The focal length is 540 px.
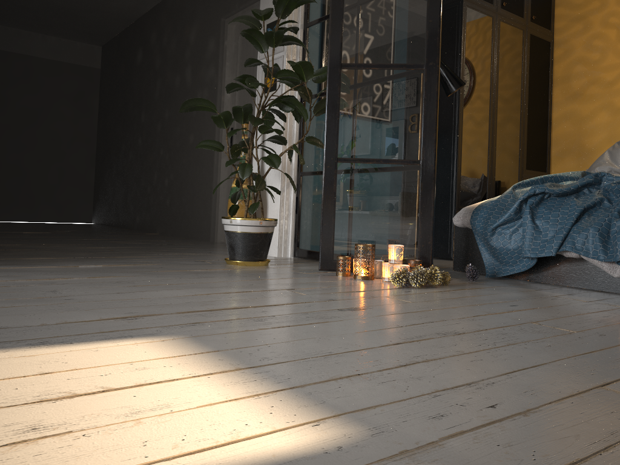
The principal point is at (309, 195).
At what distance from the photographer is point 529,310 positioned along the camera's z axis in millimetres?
2092

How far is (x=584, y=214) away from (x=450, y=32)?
2.24 meters

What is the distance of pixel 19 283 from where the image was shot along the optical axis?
7.35 ft

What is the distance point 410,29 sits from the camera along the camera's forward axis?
3.10 metres

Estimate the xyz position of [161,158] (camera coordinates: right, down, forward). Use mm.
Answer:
(-1846, -459, 6651)

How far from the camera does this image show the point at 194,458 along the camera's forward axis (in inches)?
29.3

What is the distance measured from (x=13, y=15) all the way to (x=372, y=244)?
23.5 feet

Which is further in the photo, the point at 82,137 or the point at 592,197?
the point at 82,137

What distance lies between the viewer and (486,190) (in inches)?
183

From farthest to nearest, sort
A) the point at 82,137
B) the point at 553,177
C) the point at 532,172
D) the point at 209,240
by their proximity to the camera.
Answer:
the point at 82,137 → the point at 209,240 → the point at 532,172 → the point at 553,177

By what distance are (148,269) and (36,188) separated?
6.59 metres

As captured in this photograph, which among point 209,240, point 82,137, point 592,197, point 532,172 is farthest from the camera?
point 82,137

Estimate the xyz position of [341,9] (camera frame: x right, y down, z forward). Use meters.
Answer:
(0.19, -1.10, 3.15)

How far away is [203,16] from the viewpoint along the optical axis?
5.88m

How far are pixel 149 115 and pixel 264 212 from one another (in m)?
3.56

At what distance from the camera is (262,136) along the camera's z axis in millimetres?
4289

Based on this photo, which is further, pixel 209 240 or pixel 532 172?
pixel 209 240

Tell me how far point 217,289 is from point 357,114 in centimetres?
139

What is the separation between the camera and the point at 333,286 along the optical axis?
8.41 feet

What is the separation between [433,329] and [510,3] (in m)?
4.11

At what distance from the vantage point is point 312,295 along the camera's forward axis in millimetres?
2230

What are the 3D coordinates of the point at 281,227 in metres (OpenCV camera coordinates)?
(-0.22, 0.24, 4.05)
